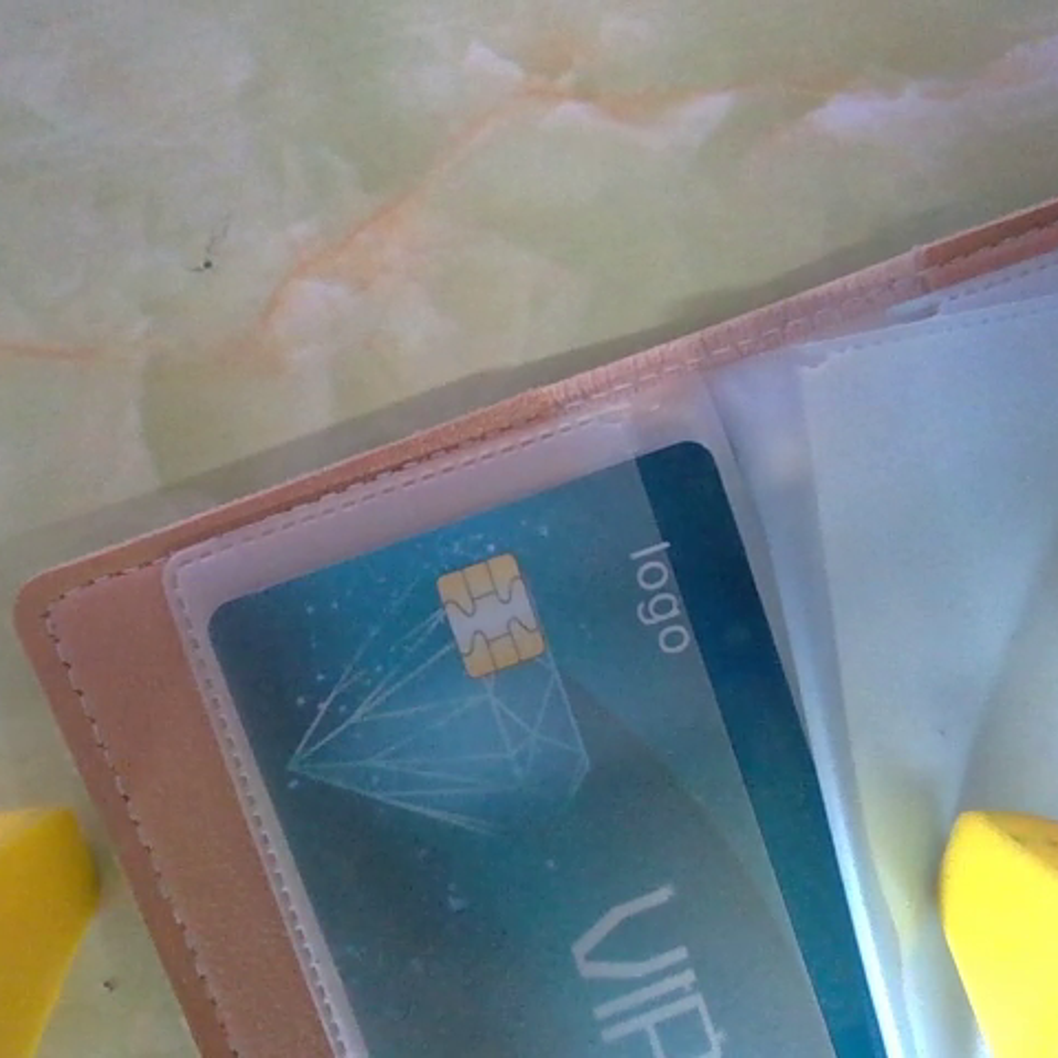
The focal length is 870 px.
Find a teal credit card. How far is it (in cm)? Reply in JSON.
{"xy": [523, 721], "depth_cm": 9.3}
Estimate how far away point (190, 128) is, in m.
0.09
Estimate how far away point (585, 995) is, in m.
0.09
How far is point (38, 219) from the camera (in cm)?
9.3
